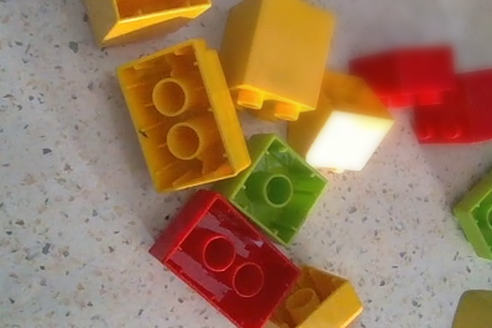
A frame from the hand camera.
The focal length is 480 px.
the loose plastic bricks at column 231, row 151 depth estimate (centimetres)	16.2
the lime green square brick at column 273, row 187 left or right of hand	right
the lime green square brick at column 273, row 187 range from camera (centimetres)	18.9
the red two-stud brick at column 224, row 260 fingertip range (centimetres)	8.3
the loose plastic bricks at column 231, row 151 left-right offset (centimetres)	0.6 to the right
